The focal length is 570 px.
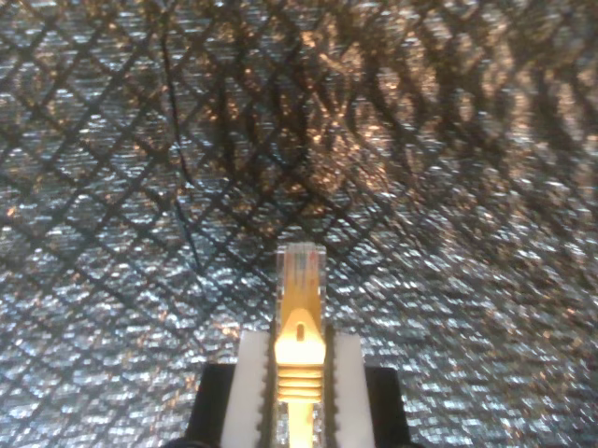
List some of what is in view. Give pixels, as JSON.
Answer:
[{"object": "cable", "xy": [299, 365]}, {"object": "clear plug", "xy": [301, 272]}]

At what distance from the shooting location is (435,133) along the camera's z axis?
14.4 cm

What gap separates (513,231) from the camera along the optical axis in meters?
0.156

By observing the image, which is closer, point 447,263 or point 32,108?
point 32,108

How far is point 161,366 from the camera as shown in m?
0.155

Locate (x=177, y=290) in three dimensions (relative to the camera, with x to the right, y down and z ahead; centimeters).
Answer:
(-3.4, 1.8, 14.9)

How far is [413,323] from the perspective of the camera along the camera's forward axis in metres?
0.161

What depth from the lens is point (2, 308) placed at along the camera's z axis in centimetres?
14.4

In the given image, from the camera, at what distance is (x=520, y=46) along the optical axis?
0.459 ft

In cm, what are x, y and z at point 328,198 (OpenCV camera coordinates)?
(0.6, -0.6, 14.7)

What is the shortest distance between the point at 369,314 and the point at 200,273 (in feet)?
0.157

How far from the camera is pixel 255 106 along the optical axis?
0.137 meters

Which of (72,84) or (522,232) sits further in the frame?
(522,232)

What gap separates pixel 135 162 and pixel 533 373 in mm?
128

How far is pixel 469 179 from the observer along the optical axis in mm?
149

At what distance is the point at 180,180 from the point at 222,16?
0.131 ft
